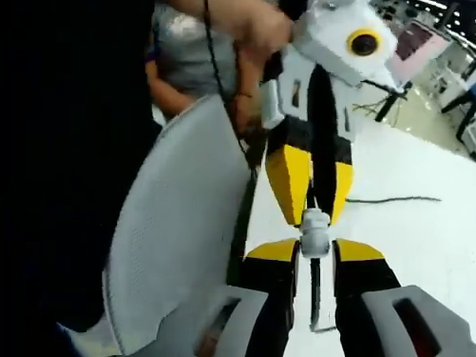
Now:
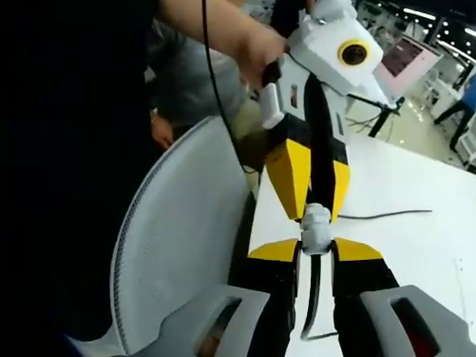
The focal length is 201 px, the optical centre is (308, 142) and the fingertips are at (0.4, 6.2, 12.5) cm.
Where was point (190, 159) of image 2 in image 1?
[187, 142]
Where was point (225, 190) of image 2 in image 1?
[223, 174]
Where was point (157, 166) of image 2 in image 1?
[153, 150]
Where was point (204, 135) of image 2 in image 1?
[202, 115]
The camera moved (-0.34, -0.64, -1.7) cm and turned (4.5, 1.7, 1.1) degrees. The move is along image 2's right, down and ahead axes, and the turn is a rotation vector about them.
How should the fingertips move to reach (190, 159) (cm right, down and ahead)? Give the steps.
In image 1: (187, 142)
Lens distortion: noticeable, but triangulation still works here
Without the rotation = (187, 142) rotated by (-4.5, -1.7, -1.1) degrees = (178, 160)
Parallax in x = 178 - 190 = -12 px
Pixels from centre = 178 - 308 = -130 px
Depth = (focal length * move right - pixels from centre * move ahead) / parallax = (201 * (-0.34) - (-130) * (-1.7)) / (-12) = (-68.34 - 221) / (-12) = -289.34 / (-12) = 24.1 cm
Right of the camera ~ -16.1 cm
Down from the camera ~ 2.4 cm
From the fingertips = (right, down, depth) - fingertips = (-16.1, 2.4, 24.1) - (0.4, 6.2, 12.5) = (-16.5, -3.8, 11.6) cm
Between the fingers? no
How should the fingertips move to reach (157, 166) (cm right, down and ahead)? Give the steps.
In image 1: (153, 150)
Lens distortion: too large to triangulate
Depth by eye ~ 19.8 cm
Right of the camera ~ -18.8 cm
Down from the camera ~ 3.0 cm
From the fingertips = (right, down, depth) - fingertips = (-18.8, 3.0, 19.8) - (0.4, 6.2, 12.5) = (-19.2, -3.2, 7.3) cm
Between the fingers? no
